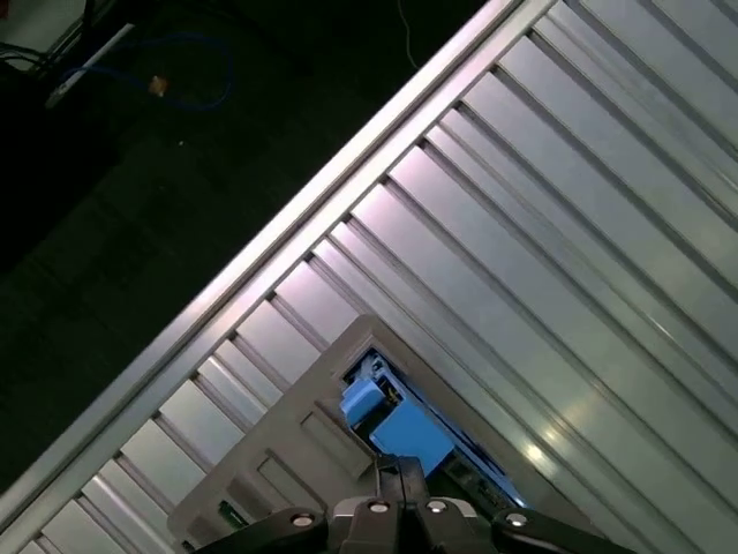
Camera-to-point [399, 269] range? -> 33.4 cm
Along the viewing direction, how far away is point [157, 230]? -> 111.6 cm
Estimate the camera's range to point [59, 337]. -> 109.9 cm
How far is point [415, 22] from where the picture was taken? -> 113.3 cm
Point [177, 238] is how far from the camera? -> 111.2 cm
How far off is point [59, 337] from point [50, 237]? -> 24.8 cm
Is point [596, 387] nearer than 13 cm to the camera or not? Answer yes or no. -> no
At what distance from the camera does point [50, 237] appear? -> 111.1 cm
